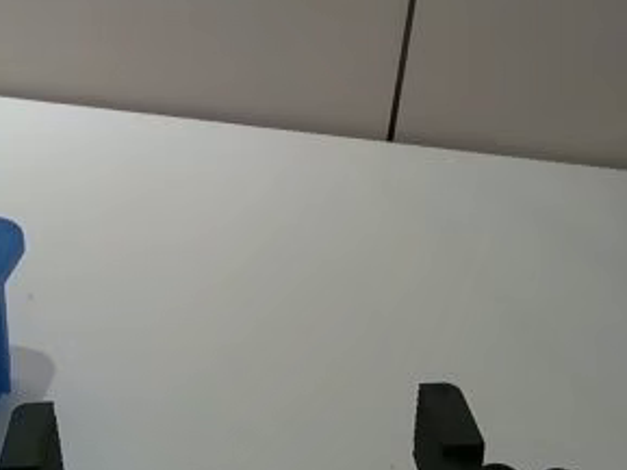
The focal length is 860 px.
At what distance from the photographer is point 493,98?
561 millimetres

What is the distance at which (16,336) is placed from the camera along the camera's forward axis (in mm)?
379

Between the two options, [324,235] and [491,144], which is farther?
[491,144]

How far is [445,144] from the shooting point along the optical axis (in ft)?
1.908

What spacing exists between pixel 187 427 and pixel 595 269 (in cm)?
24.6

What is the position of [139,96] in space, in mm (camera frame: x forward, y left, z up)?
(581, 121, 96)

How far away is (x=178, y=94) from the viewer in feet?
1.896

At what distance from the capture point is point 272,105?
22.74 inches

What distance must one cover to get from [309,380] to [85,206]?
17.7cm

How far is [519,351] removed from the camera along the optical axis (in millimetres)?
413

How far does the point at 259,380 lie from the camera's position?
0.376 metres

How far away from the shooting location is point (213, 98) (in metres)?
0.578

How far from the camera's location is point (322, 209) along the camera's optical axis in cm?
49.7

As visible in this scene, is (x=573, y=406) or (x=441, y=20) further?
(x=441, y=20)

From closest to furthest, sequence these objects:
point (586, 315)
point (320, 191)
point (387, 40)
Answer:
point (586, 315), point (320, 191), point (387, 40)

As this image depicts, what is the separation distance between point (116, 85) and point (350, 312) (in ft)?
0.856

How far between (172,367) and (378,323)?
103mm

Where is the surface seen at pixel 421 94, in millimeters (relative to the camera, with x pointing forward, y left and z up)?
(564, -69, 92)

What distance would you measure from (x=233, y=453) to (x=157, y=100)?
1.024 ft

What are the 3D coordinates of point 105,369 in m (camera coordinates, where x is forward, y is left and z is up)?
(0.369, 0.091, -0.059)

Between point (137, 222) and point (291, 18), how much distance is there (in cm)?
17.4

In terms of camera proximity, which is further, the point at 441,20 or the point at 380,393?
the point at 441,20

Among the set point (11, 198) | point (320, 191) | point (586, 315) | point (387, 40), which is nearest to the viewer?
point (586, 315)
